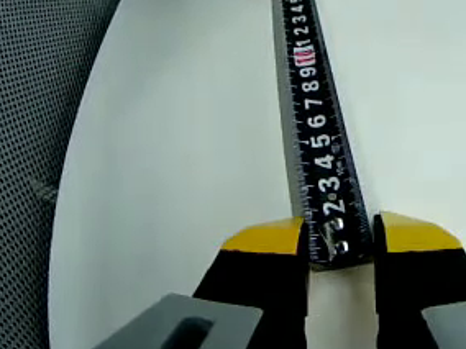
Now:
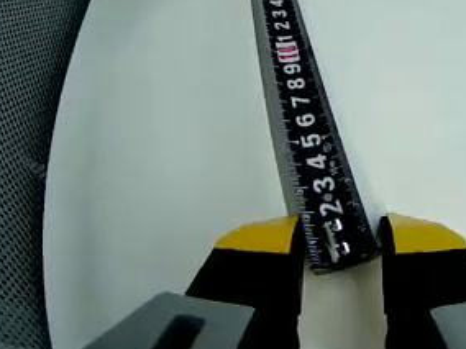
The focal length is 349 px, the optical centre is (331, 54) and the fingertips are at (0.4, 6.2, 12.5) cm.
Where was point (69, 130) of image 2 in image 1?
[82, 152]
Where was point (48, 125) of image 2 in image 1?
[61, 150]
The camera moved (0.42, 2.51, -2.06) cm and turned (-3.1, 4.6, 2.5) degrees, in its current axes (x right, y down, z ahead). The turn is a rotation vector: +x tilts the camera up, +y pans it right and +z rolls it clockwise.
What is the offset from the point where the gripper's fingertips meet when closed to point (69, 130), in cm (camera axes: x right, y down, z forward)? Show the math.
In image 1: (82, 152)
Lens distortion: too large to triangulate
Estimated depth ~ 15.3 cm
Right of the camera ~ -14.8 cm
Down from the camera ~ 4.3 cm
From the fingertips = (right, down, depth) - fingertips = (-14.8, 4.3, 15.3) - (0.4, 6.2, 12.5) = (-15.2, -1.9, 2.8) cm
Would the fingertips close on that exact spot? no
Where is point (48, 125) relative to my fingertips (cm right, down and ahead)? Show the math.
In image 1: (61, 150)
Lens distortion: too large to triangulate
Estimated depth ~ 17.1 cm
Right of the camera ~ -18.7 cm
Down from the camera ~ 4.7 cm
From the fingertips = (right, down, depth) - fingertips = (-18.7, 4.7, 17.1) - (0.4, 6.2, 12.5) = (-19.1, -1.5, 4.6) cm
Would the fingertips close on that exact spot? no
